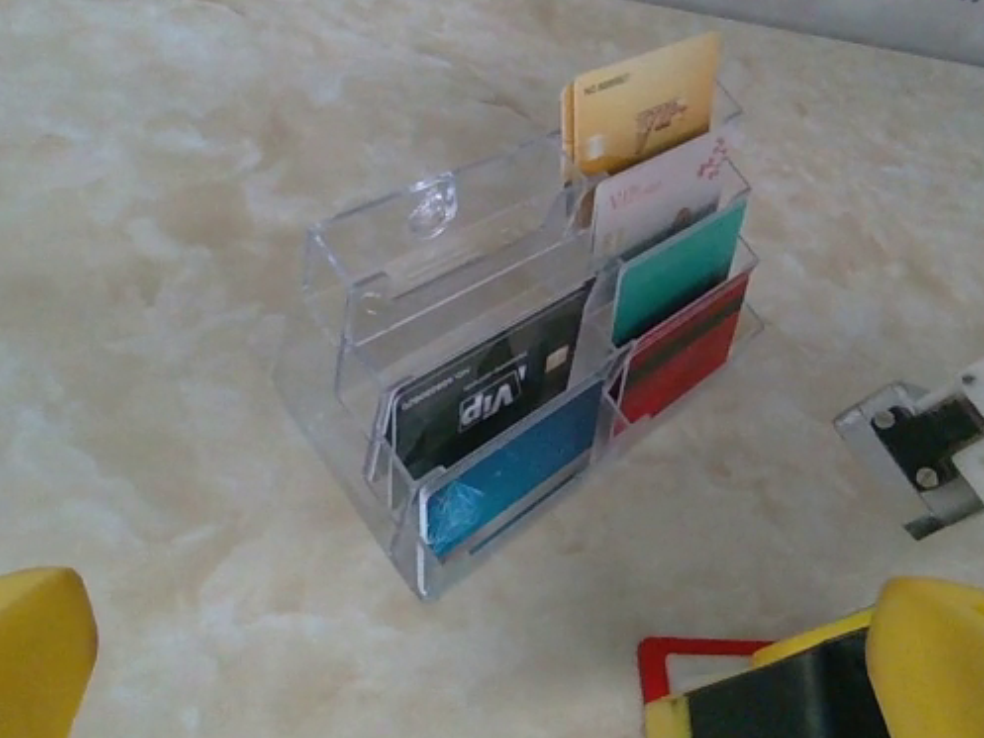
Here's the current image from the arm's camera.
Say whether the white credit card located at <670, 192> is left of the gripper. Reply YES or NO.
NO
How far is it, along the gripper's heading, from the fingertips to the white credit card located at <670, 192>? Roughly is fine.
23 cm
